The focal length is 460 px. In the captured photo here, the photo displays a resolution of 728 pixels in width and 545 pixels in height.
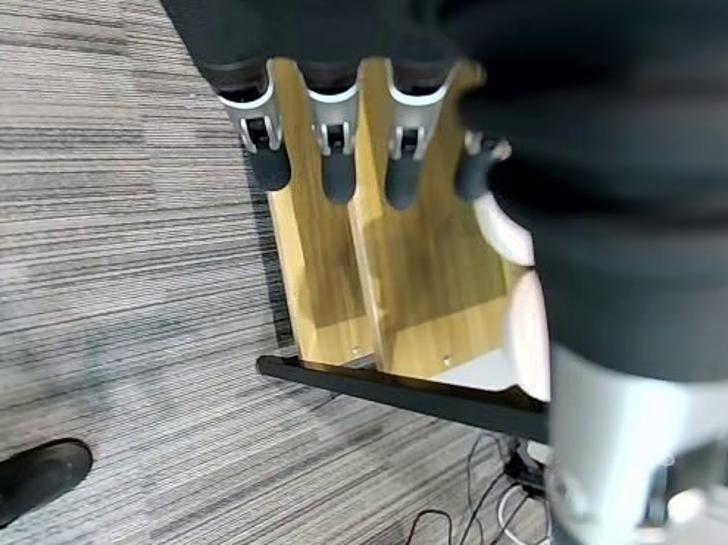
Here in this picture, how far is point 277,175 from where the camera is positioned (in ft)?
0.534

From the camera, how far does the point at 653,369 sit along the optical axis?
0.065 m

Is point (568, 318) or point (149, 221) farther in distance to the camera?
point (149, 221)

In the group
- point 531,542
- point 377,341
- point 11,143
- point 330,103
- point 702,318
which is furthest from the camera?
point 531,542

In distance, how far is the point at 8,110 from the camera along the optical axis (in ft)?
1.839

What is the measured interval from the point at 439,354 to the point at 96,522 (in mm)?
467

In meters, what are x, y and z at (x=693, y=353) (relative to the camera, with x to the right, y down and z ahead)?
(0.047, 0.012, 0.062)

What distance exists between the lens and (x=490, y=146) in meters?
0.097

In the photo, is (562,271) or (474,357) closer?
(562,271)

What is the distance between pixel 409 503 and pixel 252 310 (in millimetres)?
465

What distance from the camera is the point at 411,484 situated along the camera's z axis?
0.840 metres

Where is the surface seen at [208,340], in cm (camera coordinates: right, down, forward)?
(-21.8, 9.6, 66.5)

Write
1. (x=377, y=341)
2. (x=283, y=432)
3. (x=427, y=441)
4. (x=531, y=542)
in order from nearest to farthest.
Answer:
(x=377, y=341), (x=283, y=432), (x=427, y=441), (x=531, y=542)

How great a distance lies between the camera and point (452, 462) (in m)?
0.898

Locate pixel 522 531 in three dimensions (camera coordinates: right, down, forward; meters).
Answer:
(0.356, 0.582, 0.996)

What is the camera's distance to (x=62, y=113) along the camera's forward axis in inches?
23.15

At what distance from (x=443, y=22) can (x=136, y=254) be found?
0.637 m

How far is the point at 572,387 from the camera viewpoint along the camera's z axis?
0.079m

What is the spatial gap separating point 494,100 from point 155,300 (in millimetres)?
643

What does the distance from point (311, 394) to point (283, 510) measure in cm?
17.4

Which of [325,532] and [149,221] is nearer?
[149,221]

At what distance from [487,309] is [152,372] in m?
0.445

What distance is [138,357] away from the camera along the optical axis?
2.031 feet
